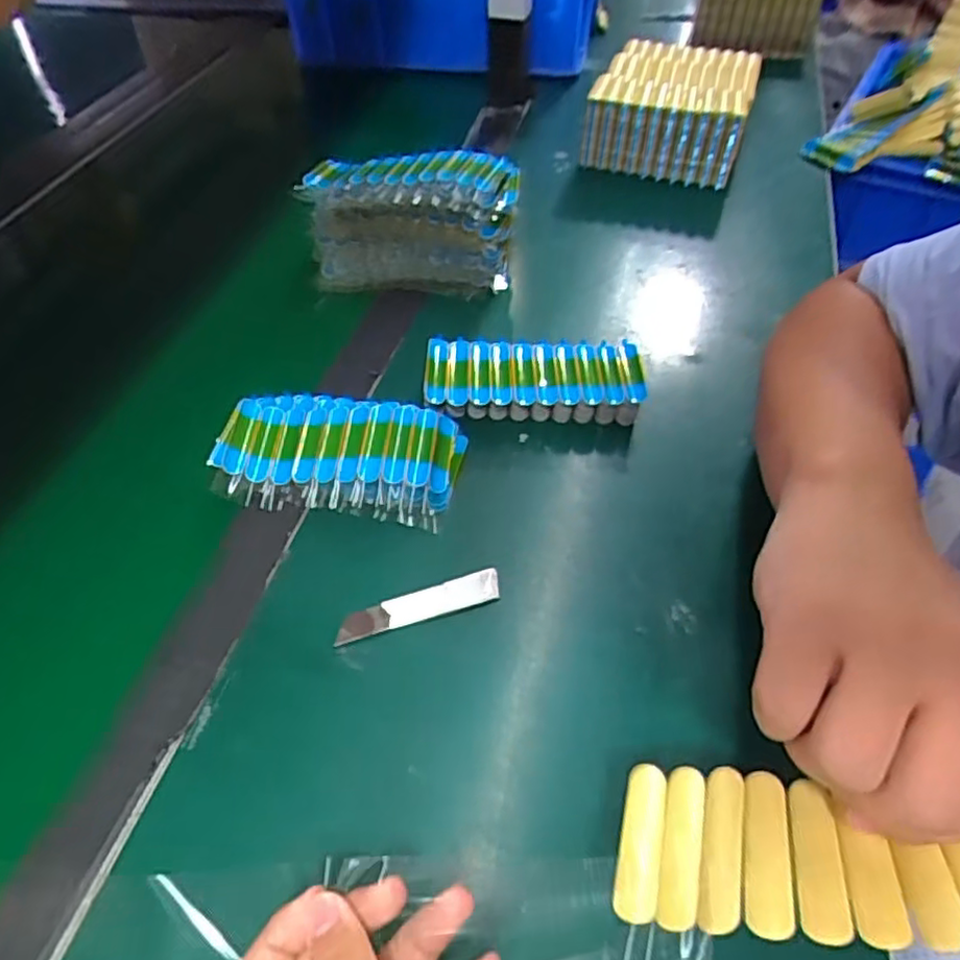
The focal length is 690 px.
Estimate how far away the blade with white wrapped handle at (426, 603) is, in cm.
40.5
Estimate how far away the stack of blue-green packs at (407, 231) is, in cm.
59.6
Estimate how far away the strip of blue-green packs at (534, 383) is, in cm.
50.9
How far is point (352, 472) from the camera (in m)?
0.452
